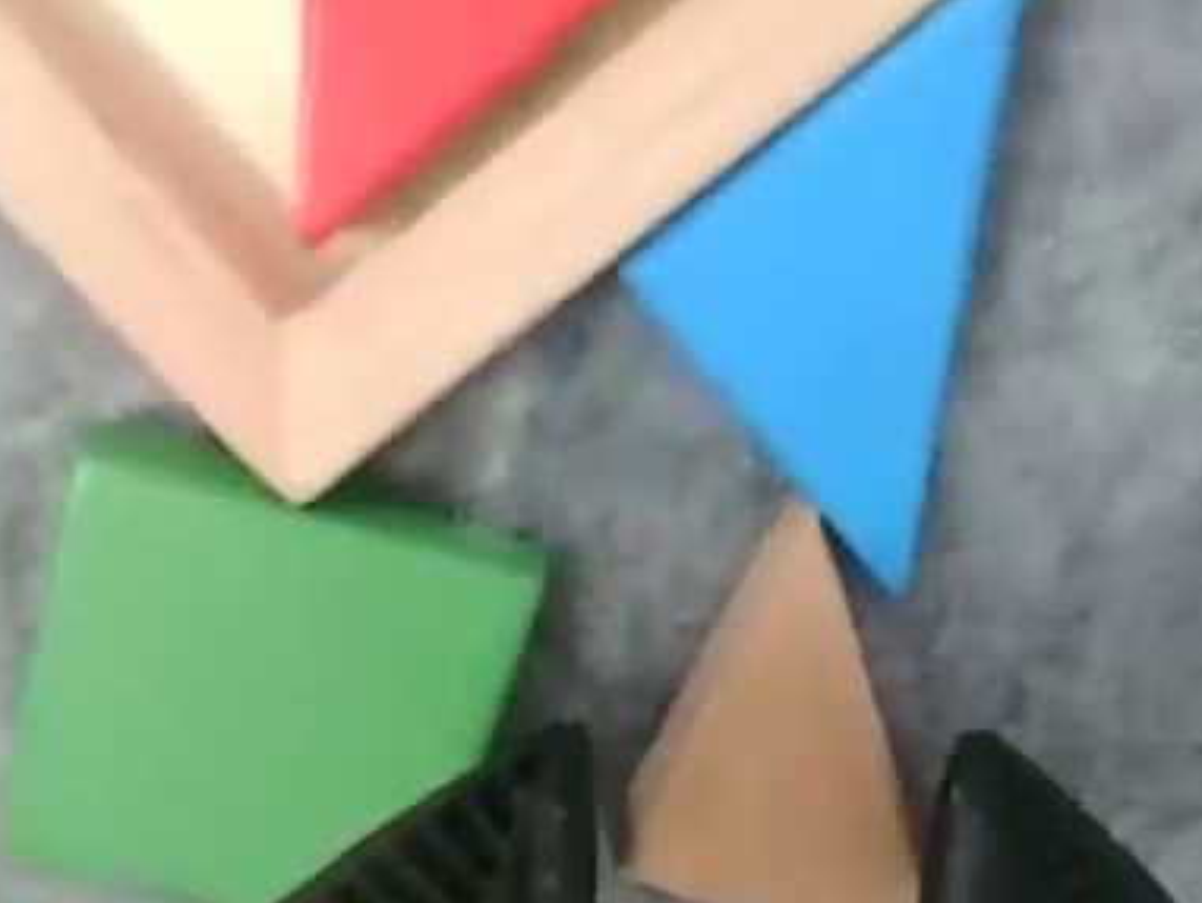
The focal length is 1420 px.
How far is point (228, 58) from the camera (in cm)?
10.2
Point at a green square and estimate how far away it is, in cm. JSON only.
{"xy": [272, 715], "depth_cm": 11.4}
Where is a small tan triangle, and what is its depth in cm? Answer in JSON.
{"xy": [780, 765], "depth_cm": 12.1}
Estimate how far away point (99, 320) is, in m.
0.111
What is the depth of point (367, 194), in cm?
9.9
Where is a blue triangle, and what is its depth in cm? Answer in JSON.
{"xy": [862, 298], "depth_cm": 10.5}
